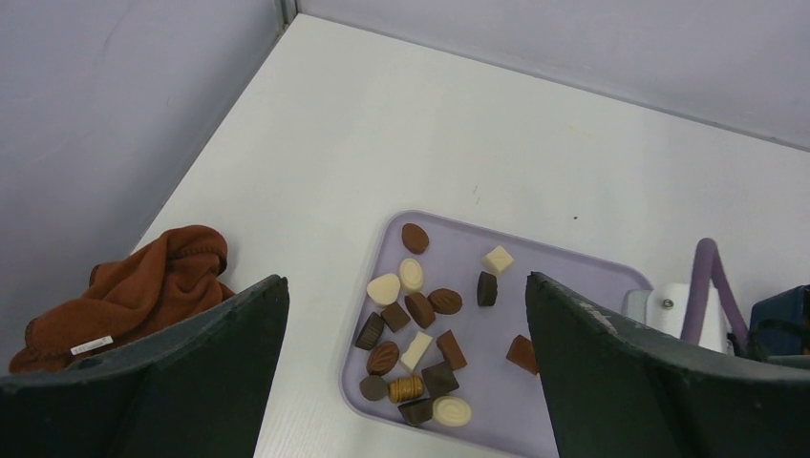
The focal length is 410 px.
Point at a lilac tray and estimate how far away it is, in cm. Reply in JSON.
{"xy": [507, 428], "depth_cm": 37.3}
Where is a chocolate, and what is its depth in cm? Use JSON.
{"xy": [445, 343], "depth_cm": 38.7}
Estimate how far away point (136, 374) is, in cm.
6.7
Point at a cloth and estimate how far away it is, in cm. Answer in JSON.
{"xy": [150, 290], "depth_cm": 32.9}
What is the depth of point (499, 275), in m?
0.448
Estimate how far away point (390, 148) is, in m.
0.522
